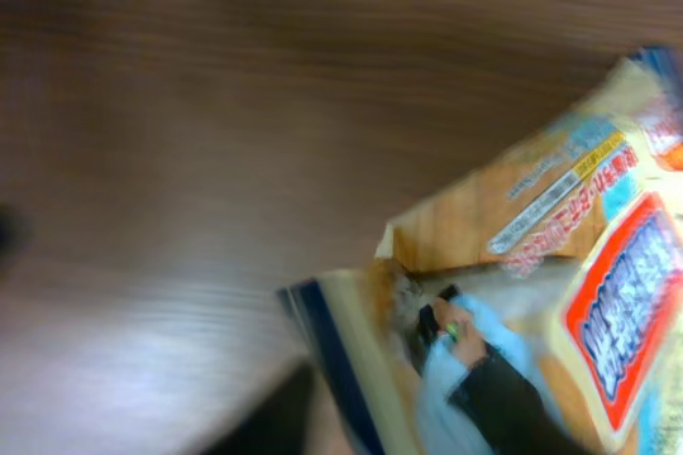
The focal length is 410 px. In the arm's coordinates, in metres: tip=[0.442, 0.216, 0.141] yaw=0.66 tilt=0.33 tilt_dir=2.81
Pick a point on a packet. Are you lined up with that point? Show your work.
Packet: pixel (558, 301)
Spot straight below the gripper: (447, 248)
Offset right in the picture ≈ 0.055 m
Offset up in the picture ≈ -0.015 m
Picture right, in the arm's axes = (cos(yaw), sin(yaw)) = (cos(0.66), sin(0.66)) = (0.790, 0.613)
Picture up, in the arm's axes = (-sin(yaw), cos(yaw)) = (-0.613, 0.790)
Move = offset right · picture right + offset up · picture up = 0.055 · (0.790, 0.613) + (-0.015) · (-0.613, 0.790) = (0.053, 0.022) m
Goal = tip + move = (0.442, 0.216) + (0.053, 0.022) = (0.495, 0.238) m
Length of the move = √(0.053² + 0.022²) = 0.057 m
Lined up (within 0.02 m)? 0.057 ≥ 0.02, so no
